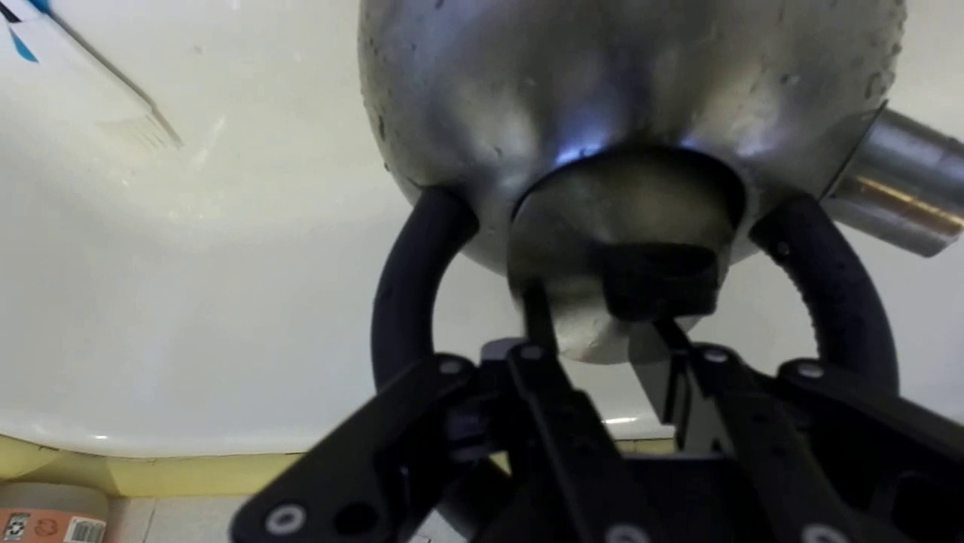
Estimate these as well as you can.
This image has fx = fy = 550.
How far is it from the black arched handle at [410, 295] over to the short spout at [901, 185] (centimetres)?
13.8 cm
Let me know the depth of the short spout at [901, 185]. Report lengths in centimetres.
15.3 cm
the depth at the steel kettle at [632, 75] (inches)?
4.7 in
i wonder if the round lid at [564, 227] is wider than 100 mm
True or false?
false
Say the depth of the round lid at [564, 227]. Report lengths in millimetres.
137 mm
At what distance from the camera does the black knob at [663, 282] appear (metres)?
0.129 m
